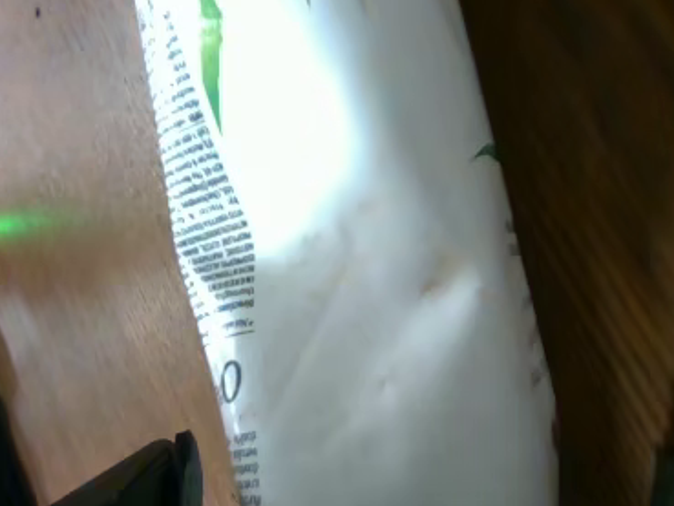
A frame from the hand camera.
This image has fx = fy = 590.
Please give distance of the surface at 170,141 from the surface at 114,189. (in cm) ~12.3 centimeters
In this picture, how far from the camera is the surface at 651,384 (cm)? ~9.5 centimeters
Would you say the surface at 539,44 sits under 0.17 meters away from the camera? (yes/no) Yes
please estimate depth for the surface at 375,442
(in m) ~0.084 meters
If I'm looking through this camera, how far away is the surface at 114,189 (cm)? ~21.2 centimeters
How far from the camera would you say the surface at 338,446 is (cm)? ~8.5 centimeters
